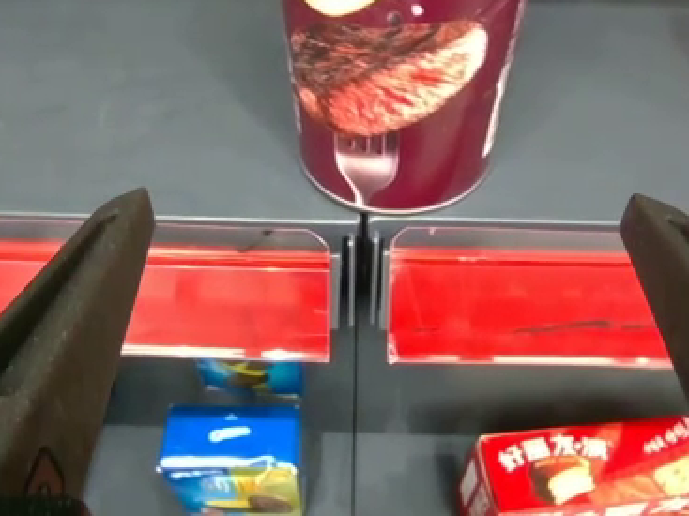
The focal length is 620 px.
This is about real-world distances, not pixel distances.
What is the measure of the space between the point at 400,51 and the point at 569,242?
0.273ft

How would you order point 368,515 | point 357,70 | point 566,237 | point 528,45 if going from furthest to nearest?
point 368,515, point 528,45, point 566,237, point 357,70

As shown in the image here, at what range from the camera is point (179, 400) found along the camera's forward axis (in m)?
0.583

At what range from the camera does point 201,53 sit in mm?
250

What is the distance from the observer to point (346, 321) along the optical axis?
208mm

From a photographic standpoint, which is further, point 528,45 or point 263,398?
point 263,398

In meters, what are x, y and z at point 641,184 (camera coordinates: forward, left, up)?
(0.203, -0.099, 0.025)

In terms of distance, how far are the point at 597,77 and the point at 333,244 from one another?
129mm

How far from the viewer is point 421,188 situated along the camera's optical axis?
187mm

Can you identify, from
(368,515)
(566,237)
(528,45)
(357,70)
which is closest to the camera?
(357,70)

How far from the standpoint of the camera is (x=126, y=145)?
8.53 inches

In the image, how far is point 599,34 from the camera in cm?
25.4

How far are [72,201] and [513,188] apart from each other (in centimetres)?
14.5

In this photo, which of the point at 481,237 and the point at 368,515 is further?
the point at 368,515

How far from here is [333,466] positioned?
552mm

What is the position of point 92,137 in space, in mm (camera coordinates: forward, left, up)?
(220, 91, 44)

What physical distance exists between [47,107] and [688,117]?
24.0cm

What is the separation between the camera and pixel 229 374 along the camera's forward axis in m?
0.557

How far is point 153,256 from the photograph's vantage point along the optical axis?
7.66 inches

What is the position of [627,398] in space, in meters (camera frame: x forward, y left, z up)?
(0.580, -0.266, -0.132)

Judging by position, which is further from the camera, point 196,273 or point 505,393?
point 505,393

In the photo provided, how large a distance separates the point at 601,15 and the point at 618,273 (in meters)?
0.135

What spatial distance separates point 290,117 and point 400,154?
0.065m
